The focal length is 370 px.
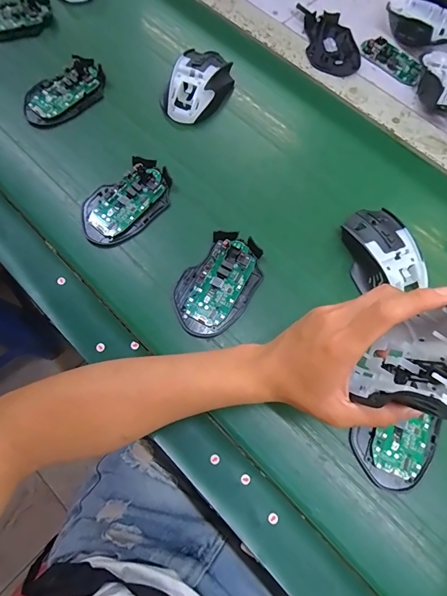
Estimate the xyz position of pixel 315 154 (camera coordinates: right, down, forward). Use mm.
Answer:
(116, -181, 466)

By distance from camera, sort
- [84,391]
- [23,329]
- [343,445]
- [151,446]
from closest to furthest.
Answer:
1. [84,391]
2. [343,445]
3. [151,446]
4. [23,329]

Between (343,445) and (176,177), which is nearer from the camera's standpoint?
(343,445)

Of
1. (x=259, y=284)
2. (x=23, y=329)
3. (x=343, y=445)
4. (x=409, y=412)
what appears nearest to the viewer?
(x=409, y=412)

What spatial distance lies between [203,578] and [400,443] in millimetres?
276

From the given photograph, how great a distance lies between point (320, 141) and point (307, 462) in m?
0.375

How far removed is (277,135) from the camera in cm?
47.1

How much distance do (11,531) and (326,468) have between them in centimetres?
96.4

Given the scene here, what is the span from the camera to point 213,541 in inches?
18.66

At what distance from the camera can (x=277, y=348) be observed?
0.308 meters

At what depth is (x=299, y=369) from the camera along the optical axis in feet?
0.940

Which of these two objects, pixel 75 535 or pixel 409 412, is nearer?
pixel 409 412

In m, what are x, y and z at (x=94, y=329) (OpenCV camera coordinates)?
(-0.134, 0.032, 0.386)

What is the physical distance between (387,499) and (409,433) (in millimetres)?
61

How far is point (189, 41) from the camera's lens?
1.659 feet

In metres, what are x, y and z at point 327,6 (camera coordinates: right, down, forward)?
(0.156, -0.436, 0.541)

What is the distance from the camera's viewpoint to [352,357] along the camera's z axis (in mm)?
262

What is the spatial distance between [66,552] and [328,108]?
0.649 metres

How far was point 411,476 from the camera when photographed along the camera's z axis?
0.342 meters

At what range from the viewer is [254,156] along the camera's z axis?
0.458 metres

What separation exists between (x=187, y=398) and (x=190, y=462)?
7.6 centimetres

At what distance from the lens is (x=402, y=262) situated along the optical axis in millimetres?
383

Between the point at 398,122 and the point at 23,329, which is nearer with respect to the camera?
the point at 398,122
